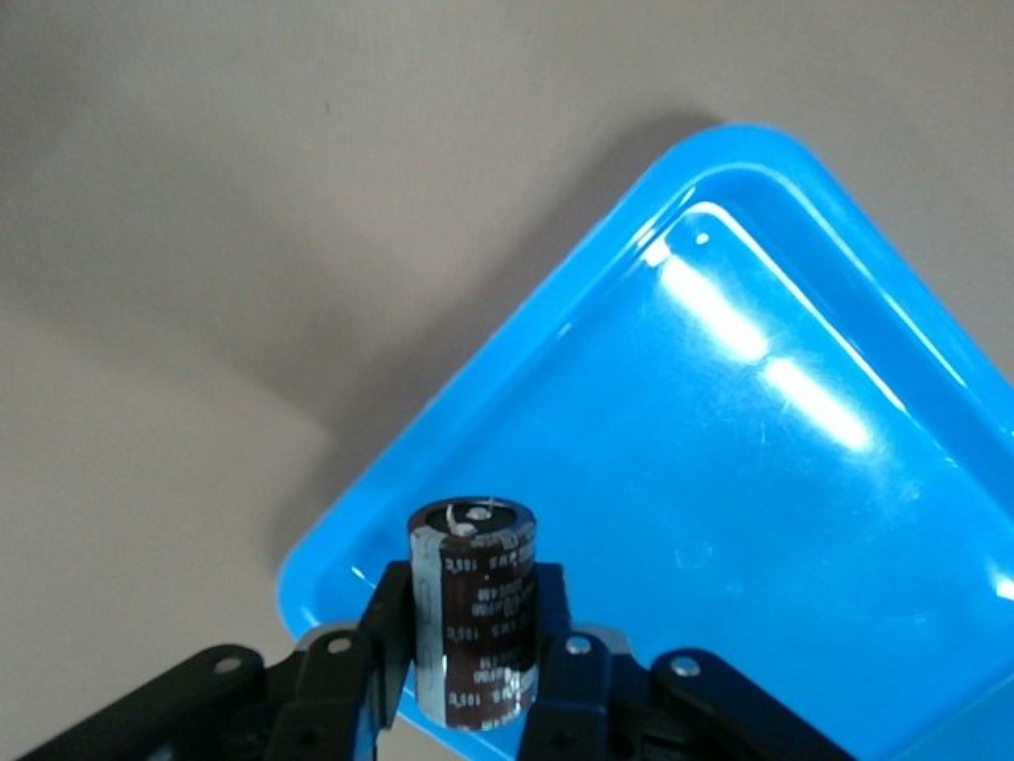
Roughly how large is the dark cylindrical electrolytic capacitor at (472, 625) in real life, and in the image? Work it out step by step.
Physical span ≈ 5.3 cm
Edge pixels: (472, 498), (472, 730)
Span in the image = 730 − 498 = 232 px
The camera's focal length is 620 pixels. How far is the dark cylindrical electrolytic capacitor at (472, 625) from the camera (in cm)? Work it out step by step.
Distance = focal length × physical span ÷ span in the image = 620 × 5.3 ÷ 232 = 14.2 cm
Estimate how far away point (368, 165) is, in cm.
22.0
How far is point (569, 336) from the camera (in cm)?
23.7
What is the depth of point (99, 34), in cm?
20.4
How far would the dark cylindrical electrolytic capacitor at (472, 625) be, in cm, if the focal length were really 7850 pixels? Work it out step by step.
Distance = focal length × physical span ÷ span in the image = 7850 × 5.3 ÷ 232 = 179.3 cm
